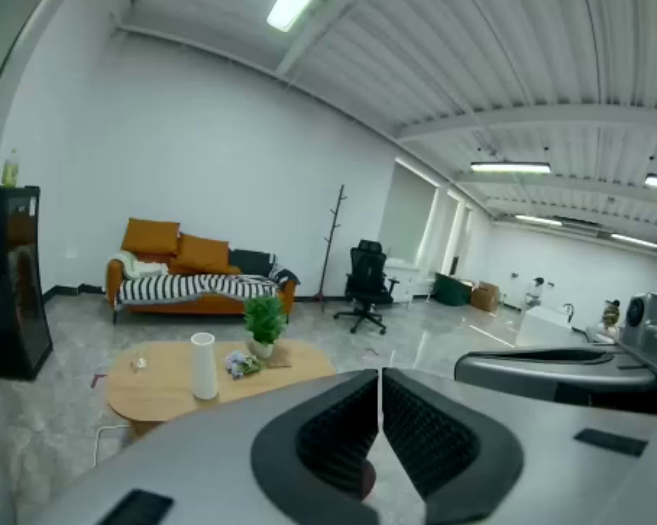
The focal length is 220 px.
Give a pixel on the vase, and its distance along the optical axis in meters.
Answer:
[201,365], 0.709 meters

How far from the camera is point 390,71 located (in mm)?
1842

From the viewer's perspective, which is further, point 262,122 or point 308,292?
point 308,292

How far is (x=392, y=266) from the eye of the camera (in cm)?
325.6

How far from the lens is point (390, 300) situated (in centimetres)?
256.4

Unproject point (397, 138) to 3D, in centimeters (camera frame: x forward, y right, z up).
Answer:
(303.2, 100.0, 196.4)

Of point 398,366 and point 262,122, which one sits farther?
point 262,122

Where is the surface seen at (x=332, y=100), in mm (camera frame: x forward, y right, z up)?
(2490, -40, 2088)

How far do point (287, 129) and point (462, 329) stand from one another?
154.83 inches

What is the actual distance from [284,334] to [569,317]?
4.54 meters

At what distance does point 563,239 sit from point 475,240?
2.31 meters

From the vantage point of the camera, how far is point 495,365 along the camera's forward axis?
0.09 m

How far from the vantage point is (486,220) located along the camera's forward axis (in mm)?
4889

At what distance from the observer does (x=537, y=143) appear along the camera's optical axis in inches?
72.05

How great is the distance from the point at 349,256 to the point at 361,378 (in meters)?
3.31

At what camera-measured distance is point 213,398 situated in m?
0.75

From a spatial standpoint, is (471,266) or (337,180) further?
(471,266)

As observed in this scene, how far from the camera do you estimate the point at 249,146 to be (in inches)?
93.30
